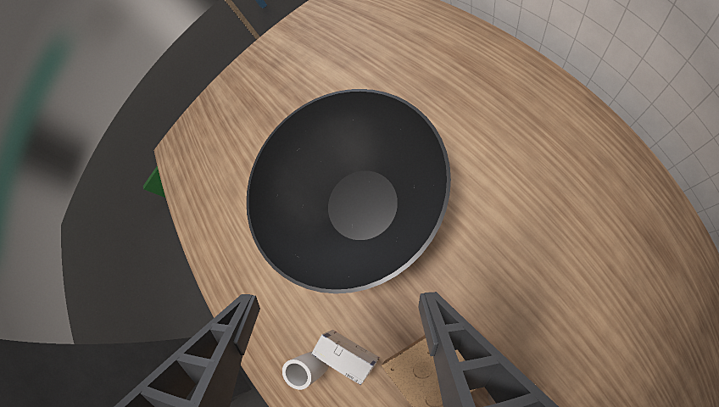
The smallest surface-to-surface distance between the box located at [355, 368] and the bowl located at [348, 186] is 0.072 meters.
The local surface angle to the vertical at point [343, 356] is 90°.
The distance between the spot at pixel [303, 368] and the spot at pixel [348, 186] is 0.243 meters.
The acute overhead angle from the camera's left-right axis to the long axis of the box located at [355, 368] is 28°.
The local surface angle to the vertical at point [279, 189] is 30°.
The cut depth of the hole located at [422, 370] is 0.004 meters.
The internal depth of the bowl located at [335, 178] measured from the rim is 0.092 meters.
